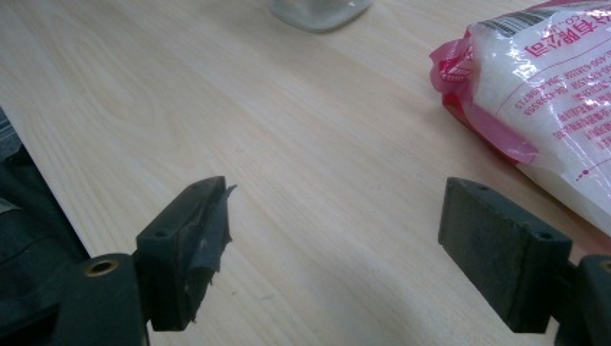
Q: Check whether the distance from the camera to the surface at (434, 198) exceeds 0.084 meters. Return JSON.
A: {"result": true}
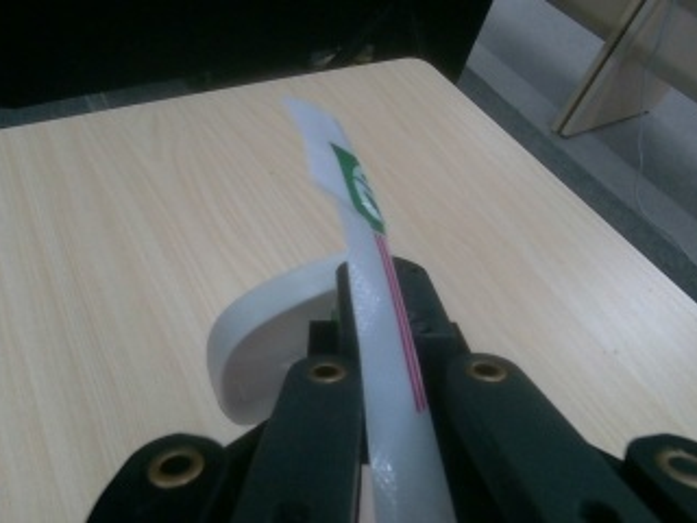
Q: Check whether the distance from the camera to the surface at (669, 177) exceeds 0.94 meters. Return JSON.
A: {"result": true}
